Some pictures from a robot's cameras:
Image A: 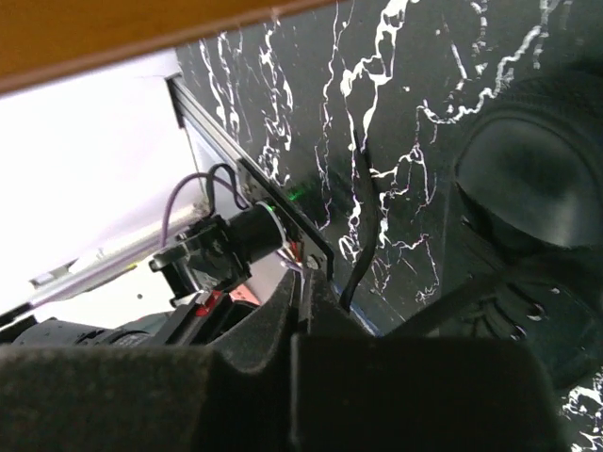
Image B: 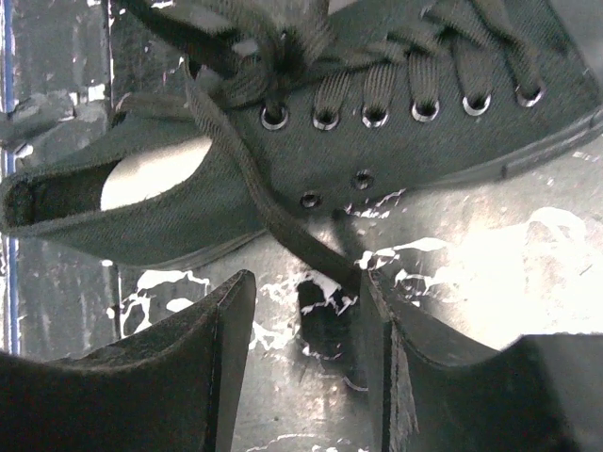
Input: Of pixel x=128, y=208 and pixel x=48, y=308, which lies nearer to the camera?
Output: Pixel x=128, y=208
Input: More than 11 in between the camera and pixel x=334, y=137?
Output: Nope
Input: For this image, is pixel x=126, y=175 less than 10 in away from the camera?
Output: Yep
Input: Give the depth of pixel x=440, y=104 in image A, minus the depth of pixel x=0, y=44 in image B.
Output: -1.3 in
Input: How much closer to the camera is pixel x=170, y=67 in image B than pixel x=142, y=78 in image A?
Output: 15.6 in
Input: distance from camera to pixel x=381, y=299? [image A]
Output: About 15.2 in
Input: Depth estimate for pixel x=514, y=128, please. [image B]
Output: About 5.1 in
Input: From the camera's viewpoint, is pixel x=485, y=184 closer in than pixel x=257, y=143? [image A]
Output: Yep
